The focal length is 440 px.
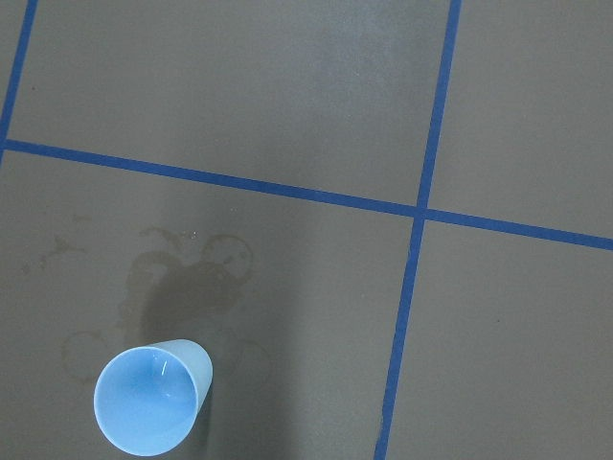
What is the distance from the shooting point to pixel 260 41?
409 mm

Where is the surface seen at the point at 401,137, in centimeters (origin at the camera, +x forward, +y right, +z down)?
(40.0, 8.6, -8.2)

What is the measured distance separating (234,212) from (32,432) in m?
0.270

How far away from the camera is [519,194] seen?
0.394 m

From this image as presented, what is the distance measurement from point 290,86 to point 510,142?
0.674 feet

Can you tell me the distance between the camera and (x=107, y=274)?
402 millimetres

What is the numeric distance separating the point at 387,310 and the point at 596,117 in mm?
256

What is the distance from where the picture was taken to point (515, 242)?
1.286 feet

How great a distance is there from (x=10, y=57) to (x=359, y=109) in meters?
0.335

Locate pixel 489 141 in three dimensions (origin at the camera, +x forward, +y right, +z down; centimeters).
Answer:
(39.7, 16.5, -7.8)

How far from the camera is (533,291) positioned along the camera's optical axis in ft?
1.277

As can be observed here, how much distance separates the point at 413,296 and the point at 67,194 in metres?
0.329

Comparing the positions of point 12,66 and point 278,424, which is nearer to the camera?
point 278,424

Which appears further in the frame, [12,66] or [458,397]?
[12,66]

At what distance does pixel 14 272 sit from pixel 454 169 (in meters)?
0.412

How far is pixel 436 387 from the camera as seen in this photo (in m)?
0.388

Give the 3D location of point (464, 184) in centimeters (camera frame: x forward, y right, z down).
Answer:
(39.6, 14.1, -3.9)

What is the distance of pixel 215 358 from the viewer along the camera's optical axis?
395 mm

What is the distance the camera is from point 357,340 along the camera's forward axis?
1.286ft

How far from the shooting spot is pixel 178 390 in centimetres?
37.6

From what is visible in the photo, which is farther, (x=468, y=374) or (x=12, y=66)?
(x=12, y=66)
